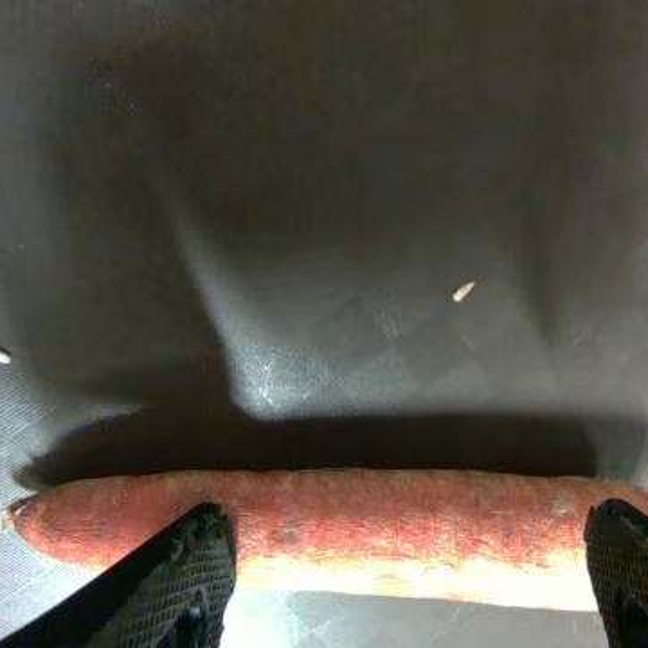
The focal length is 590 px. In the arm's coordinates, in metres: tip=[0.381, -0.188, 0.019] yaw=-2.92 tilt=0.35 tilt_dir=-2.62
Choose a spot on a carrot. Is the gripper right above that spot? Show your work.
Carrot: pixel (423, 533)
Going straight down, the gripper lands at: (385, 501)
Error right in the picture ≈ 0.006 m
Error up in the picture ≈ -0.005 m
Picture right, in the arm's axes = (cos(yaw), sin(yaw)) = (cos(-2.92), sin(-2.92)) = (-0.976, -0.220)
Picture up, in the arm's axes = (-sin(yaw), cos(yaw)) = (0.220, -0.976)
Move = error right × picture right + error up × picture up = 0.006 × (-0.976, -0.220) + (-0.005) × (0.220, -0.976) = (-0.007, 0.004) m
New position = tip + move = (0.381, -0.188) + (-0.007, 0.004) = (0.374, -0.184) m
Distance to move = √((-0.007)² + 0.004²) = 0.008 m
Lined up (within 0.02 m)? 0.008 < 0.02, so yes
